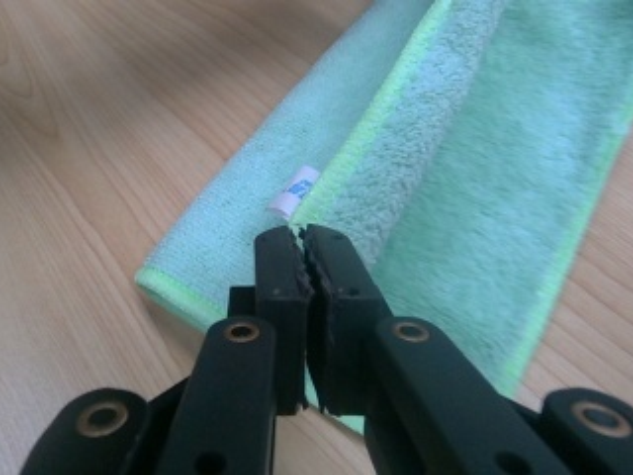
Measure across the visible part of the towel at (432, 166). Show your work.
True size: about 13.5 cm
Edge pixels: (283, 102), (582, 230)
Size in the image = sqrt((582 - 283)^2 + (230 - 102)^2) = 325 px
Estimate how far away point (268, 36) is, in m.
0.249
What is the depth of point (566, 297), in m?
0.158
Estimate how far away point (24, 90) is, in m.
0.246
